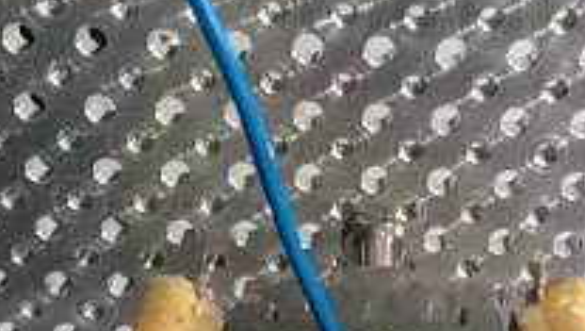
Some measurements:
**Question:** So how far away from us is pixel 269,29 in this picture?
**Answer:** It's about 9 inches away.

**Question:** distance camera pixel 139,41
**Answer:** That's 9 inches.

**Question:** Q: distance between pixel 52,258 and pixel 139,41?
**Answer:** My estimate is 3 inches.

